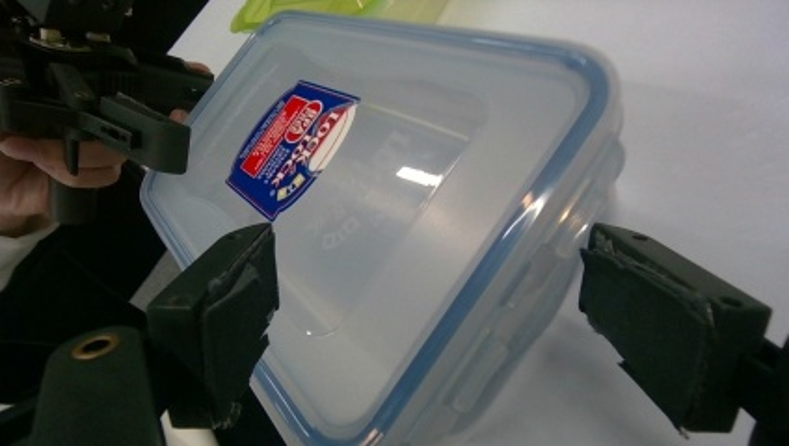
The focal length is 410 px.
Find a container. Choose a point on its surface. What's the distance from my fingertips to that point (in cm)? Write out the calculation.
Where the fingertips would meet: at (425, 253), depth: about 11.2 cm
Container: at (415, 140), depth: about 11.7 cm
Forward = object depth - fingertip depth = 11.7 - 11.2 = 0.5 cm
Right of the fingertips: about -0.2 cm
Down from the fingertips: about -3.3 cm
Straight-line distance = sqrt(forward^2 + right^2 + down^2) = sqrt(0.5^2 + (-0.2)^2 + (-3.3)^2) = 3.3 cm
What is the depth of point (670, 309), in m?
0.065
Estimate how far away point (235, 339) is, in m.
0.073
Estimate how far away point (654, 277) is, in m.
0.069
